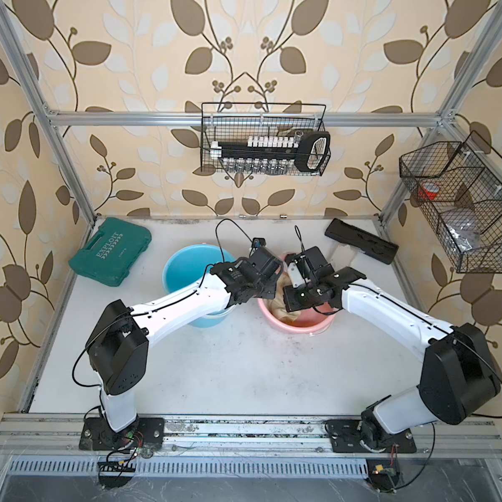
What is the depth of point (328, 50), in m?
0.807
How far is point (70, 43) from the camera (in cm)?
80.0
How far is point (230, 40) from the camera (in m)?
0.791
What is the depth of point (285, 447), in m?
0.740
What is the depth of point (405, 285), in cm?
106.2
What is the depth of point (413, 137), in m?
0.996
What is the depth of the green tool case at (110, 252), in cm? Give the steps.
Actual span ~ 25.0 cm
Edge pixels: (89, 279), (131, 226)
Apparent span = sqrt((131 - 89)**2 + (279 - 226)**2) = 68 px
Focal length ~ 310 px
Depth = focal length * actual span / apparent span = 310 * 25.0 / 68 = 114.0 cm
